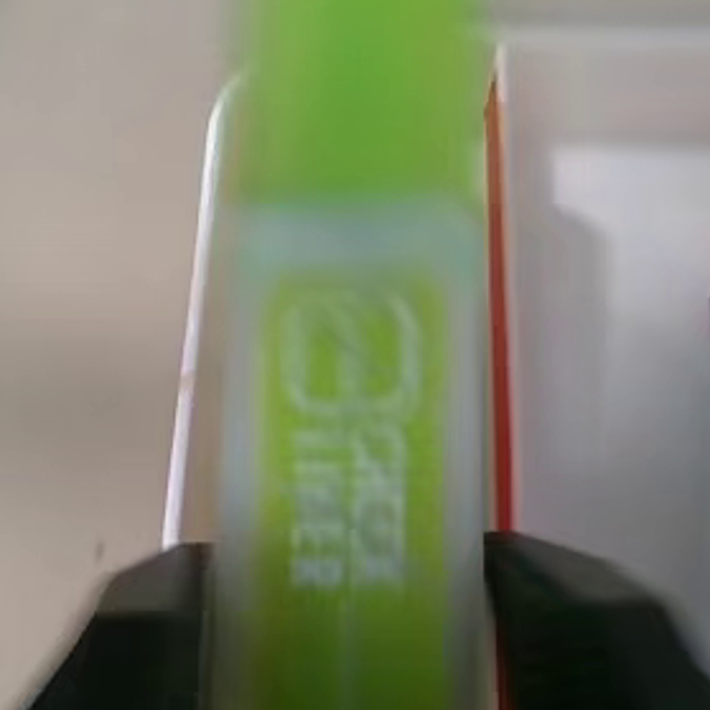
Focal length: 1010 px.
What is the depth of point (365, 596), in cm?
9.1
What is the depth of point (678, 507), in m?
0.135
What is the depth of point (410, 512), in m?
0.092
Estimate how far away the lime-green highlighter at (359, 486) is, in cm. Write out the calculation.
Real size ~ 2.5 cm
Edge pixels: (222, 486), (482, 486)
Size in the image = 482 - 222 = 260 px
Depth = focal length * real size / size in the image = 1010 * 2.5 / 260 = 9.7 cm
